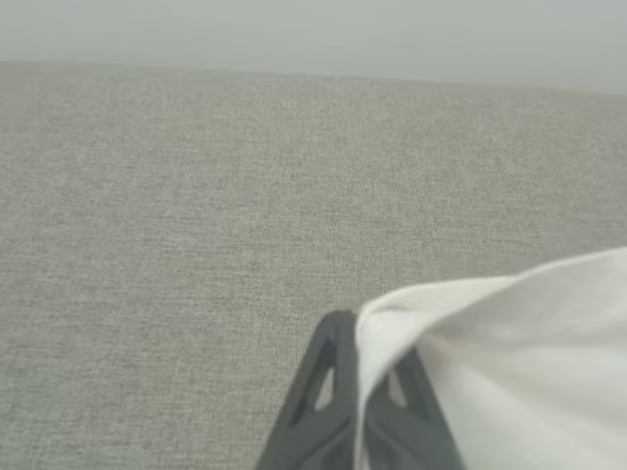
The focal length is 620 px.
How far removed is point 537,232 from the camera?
0.258 m

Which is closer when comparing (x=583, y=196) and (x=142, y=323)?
(x=142, y=323)

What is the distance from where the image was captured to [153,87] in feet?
1.249

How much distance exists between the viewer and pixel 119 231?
0.861 ft

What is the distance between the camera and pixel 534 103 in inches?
15.08

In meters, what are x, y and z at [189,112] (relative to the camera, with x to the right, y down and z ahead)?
(-0.067, -0.068, 0.355)

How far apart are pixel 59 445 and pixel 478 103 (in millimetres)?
303

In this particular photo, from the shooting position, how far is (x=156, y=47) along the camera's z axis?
579 millimetres

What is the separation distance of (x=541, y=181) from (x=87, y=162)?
0.219 metres

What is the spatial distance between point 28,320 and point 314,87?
0.742 ft

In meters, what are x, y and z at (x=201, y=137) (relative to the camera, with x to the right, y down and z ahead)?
(-0.057, -0.050, 0.329)

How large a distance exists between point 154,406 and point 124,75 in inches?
10.20

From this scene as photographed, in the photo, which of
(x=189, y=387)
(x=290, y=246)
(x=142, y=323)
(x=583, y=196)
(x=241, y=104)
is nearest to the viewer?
(x=189, y=387)

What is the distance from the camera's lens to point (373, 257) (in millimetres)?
247

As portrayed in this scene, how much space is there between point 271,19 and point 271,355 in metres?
0.415

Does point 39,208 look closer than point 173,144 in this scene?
Yes

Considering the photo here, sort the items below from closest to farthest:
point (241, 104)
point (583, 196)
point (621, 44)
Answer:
point (583, 196) < point (241, 104) < point (621, 44)

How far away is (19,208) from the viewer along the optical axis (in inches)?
10.88

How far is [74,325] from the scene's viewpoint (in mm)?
222

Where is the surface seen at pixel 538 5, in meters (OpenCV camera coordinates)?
(0.196, -0.199, 0.525)

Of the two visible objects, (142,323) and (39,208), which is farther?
(39,208)

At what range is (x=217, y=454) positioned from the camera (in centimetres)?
18.2

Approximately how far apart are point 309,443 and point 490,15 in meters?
0.531
